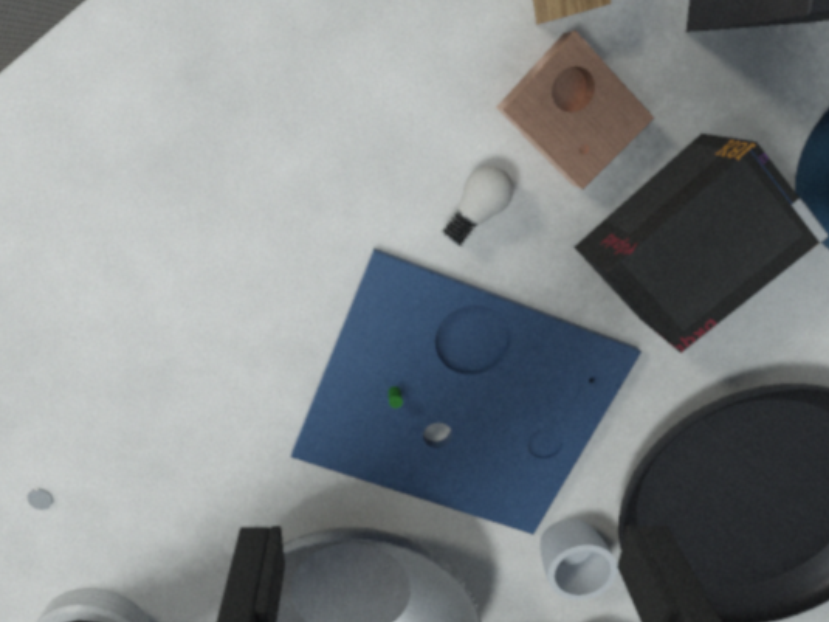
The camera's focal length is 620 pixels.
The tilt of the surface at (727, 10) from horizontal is 90 degrees.
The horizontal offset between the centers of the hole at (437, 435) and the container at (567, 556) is 5.7 inches.
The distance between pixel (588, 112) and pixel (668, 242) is 3.3 inches.
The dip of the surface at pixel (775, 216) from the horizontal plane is 0 degrees.
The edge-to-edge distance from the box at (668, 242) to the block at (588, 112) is 1.2 inches.
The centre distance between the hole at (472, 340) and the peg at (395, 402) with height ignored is 2.5 inches.
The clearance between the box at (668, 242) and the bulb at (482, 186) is 2.2 inches.
